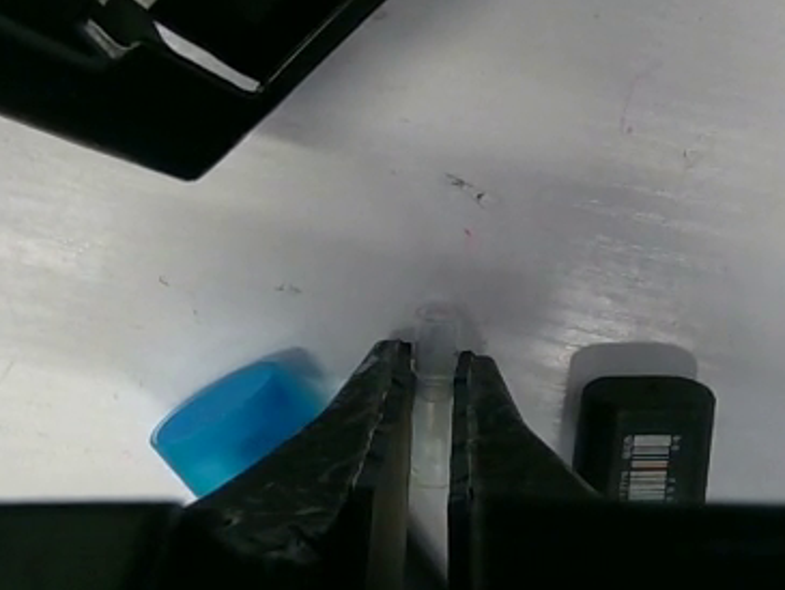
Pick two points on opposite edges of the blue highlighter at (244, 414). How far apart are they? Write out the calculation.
Physical size ≈ 3.0 cm
Endpoints: (167, 466), (318, 366)
Size in pixels = sqrt((318 - 167)^2 + (466 - 366)^2) = 181 px
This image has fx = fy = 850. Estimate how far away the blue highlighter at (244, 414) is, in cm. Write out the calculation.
Distance = focal length * physical size / size in pixels = 850 * 3.0 / 181 = 14.1 cm
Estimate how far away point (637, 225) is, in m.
0.145
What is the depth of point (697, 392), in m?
0.150
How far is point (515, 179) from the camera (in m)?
0.140
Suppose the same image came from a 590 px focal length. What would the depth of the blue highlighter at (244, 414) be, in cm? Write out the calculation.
Distance = focal length * physical size / size in pixels = 590 * 3.0 / 181 = 9.8 cm
